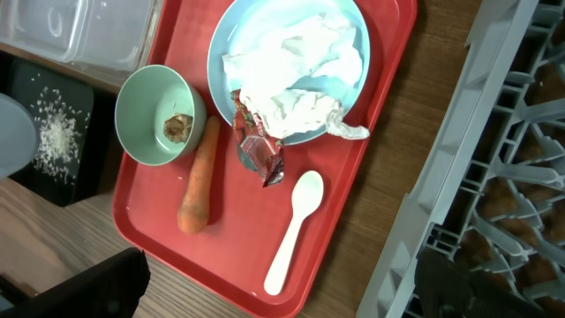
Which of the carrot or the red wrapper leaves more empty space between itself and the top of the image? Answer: the carrot
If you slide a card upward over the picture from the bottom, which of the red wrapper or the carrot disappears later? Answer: the red wrapper
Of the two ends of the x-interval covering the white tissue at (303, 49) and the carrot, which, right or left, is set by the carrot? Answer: left
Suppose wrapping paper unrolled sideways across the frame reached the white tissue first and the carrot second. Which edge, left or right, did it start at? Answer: right
